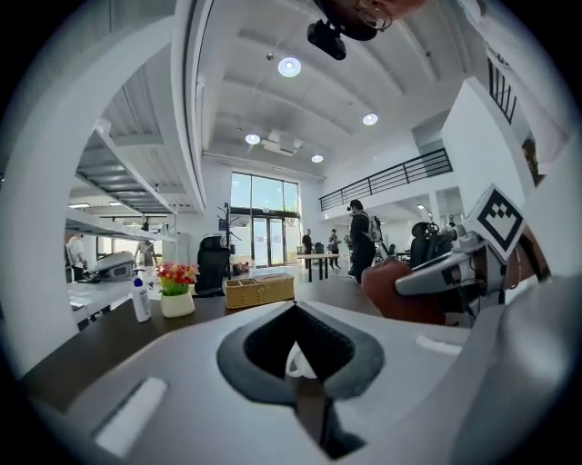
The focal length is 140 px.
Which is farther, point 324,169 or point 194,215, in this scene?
point 324,169

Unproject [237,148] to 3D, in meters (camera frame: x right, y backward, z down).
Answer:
(-2.276, -4.989, -3.602)

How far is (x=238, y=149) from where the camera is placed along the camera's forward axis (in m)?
5.01

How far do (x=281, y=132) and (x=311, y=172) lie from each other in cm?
256.5

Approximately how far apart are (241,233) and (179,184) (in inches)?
113.79

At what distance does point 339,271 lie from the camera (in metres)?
4.70

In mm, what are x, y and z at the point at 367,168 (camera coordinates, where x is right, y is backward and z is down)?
(2927, -4605, -2538)

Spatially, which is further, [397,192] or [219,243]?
[397,192]

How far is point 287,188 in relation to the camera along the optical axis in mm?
6573

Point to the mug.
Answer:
[296, 361]

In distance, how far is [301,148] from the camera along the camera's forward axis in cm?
542.8

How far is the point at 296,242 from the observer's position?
6.39 meters

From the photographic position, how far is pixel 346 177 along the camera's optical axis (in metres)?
5.58

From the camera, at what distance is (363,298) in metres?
0.54

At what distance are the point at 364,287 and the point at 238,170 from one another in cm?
639.0

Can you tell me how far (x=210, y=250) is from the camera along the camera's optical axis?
4.786 ft

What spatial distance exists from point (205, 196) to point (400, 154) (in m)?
6.63

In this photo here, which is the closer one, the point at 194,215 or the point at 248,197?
the point at 194,215
